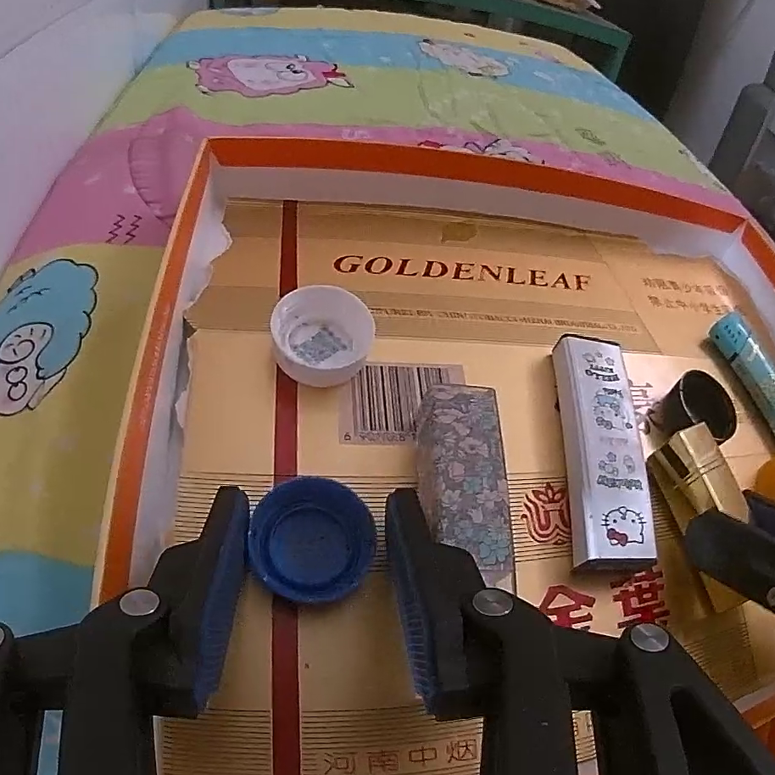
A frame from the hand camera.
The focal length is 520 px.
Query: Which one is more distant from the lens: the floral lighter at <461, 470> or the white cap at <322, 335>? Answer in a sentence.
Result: In terms of distance to the camera, between the floral lighter at <461, 470> and the white cap at <322, 335> the larger belongs to the white cap.
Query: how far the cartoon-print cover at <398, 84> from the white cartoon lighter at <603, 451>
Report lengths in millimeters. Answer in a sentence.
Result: Taking depth into account, the cartoon-print cover at <398, 84> and the white cartoon lighter at <603, 451> are 321 mm apart.
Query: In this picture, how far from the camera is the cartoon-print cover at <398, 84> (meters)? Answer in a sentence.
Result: The cartoon-print cover at <398, 84> has a depth from the camera of 0.351 m.
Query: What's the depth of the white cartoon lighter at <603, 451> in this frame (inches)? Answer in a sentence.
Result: Relative to the camera, the white cartoon lighter at <603, 451> sits at a depth of 5.4 in.
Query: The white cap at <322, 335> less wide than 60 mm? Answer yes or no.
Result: Yes
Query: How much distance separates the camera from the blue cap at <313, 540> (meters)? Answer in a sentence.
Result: Seen from the camera, the blue cap at <313, 540> lies at a depth of 0.120 m.
